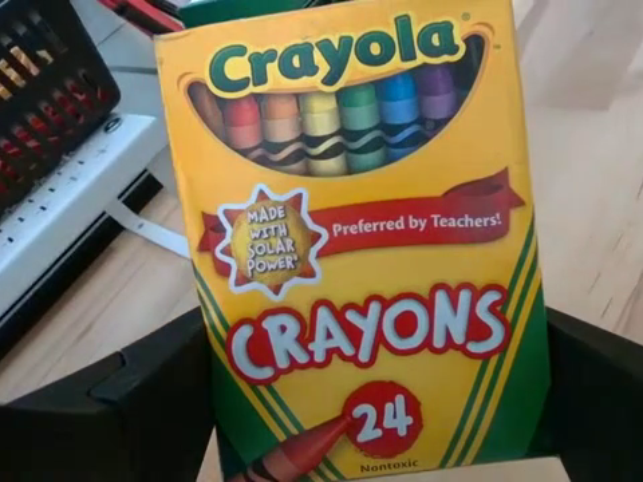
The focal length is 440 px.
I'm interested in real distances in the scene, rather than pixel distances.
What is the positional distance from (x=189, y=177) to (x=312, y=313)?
3.4 centimetres

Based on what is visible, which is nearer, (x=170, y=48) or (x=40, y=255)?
(x=170, y=48)

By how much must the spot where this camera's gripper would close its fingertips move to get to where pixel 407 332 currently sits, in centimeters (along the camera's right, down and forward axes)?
(0.2, -0.3, -2.9)

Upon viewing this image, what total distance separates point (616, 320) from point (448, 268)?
15.8 centimetres

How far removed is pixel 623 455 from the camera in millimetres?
68

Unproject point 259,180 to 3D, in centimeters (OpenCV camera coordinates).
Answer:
(-1.1, -1.1, 8.1)

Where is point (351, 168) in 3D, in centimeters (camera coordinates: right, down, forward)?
(0.6, -1.3, 8.0)

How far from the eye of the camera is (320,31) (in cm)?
7.9

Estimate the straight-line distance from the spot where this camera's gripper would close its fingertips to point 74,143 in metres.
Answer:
0.160

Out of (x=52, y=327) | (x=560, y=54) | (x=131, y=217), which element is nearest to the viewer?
(x=560, y=54)

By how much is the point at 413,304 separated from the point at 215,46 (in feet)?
0.196

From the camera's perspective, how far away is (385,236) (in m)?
0.080

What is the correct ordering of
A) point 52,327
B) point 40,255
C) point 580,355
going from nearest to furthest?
point 580,355
point 40,255
point 52,327

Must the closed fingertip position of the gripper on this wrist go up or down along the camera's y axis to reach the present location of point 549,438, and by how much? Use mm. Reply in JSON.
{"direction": "down", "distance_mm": 19}

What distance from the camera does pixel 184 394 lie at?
0.079 m

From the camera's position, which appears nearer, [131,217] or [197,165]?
[197,165]

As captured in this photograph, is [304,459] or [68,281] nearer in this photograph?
[304,459]

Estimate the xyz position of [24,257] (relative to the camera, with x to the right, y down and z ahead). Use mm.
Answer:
(-108, 6, 160)

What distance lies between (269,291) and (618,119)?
0.899 ft

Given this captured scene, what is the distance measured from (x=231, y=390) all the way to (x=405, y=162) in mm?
54

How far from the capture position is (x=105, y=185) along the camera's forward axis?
175 mm

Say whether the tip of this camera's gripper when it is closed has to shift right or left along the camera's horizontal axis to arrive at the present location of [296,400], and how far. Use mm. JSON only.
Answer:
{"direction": "left", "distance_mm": 18}

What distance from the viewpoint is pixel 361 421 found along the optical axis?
0.267ft

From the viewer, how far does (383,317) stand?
0.080m

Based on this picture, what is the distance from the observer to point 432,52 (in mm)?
78

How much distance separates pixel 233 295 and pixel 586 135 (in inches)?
10.39

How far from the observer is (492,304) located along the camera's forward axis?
8.0 centimetres
